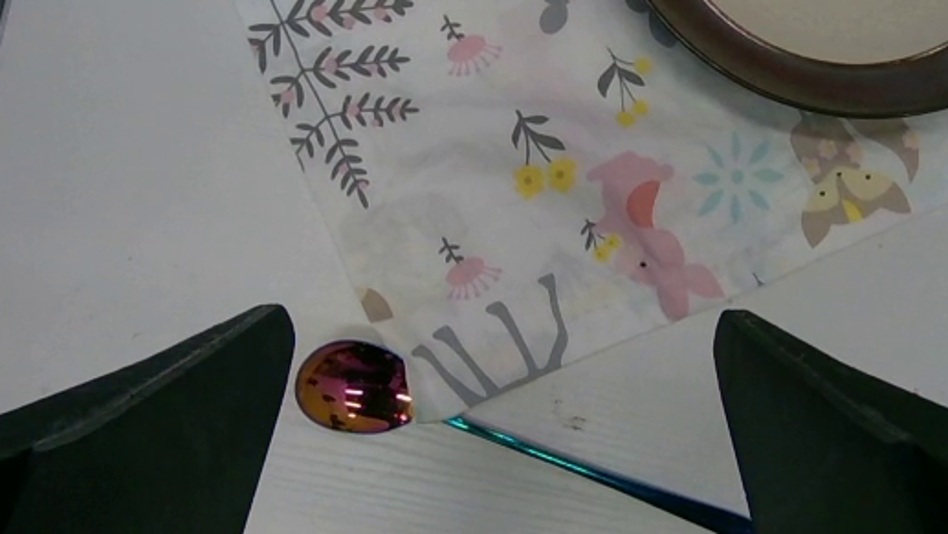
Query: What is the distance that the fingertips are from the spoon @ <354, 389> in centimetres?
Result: 16.0 centimetres, roughly.
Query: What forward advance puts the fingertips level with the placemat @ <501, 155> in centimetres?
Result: Close to 14.7 centimetres.
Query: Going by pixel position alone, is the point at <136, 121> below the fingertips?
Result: No.
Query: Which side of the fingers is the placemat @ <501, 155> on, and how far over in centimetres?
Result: I'd say 0.8 centimetres to the left.
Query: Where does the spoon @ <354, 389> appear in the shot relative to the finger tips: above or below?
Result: In the shot, the spoon @ <354, 389> is below the finger tips.
